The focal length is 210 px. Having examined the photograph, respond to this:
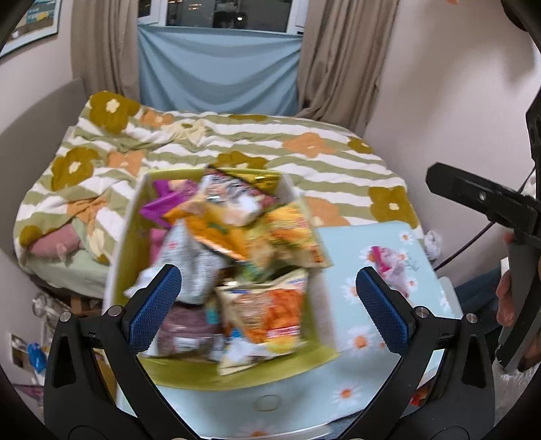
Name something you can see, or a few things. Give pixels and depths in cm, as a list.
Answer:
- pink wrapper (384, 262): 36.5 cm
- zebra-striped packet (233, 190): 24.2 cm
- yellow-orange bag (216, 234): 23.4 cm
- green box (128, 237): 23.2 cm
- orange snack bag (271, 315): 19.1 cm

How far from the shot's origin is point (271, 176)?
1.170ft

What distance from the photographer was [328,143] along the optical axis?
106.3 cm

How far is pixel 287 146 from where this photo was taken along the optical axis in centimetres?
99.8

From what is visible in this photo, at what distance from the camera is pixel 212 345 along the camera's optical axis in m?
0.204

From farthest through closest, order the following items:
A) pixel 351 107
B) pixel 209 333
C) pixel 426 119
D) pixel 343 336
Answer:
pixel 351 107 → pixel 426 119 → pixel 343 336 → pixel 209 333

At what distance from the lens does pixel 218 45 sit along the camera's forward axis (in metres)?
1.036

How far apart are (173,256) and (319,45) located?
1.373 metres

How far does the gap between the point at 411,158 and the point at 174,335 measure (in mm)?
1318

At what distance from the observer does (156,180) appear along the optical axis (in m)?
0.306

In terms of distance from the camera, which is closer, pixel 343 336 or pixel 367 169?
pixel 343 336

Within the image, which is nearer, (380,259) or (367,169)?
(380,259)

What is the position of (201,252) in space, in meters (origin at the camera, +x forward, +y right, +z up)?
(0.224, -0.077, -0.050)

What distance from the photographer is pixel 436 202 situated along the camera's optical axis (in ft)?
2.750

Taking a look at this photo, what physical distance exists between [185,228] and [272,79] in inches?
56.92

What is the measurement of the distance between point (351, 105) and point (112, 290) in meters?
1.622

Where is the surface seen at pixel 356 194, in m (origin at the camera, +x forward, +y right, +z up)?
(0.832, 0.366, 0.060)

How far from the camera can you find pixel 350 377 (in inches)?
9.14
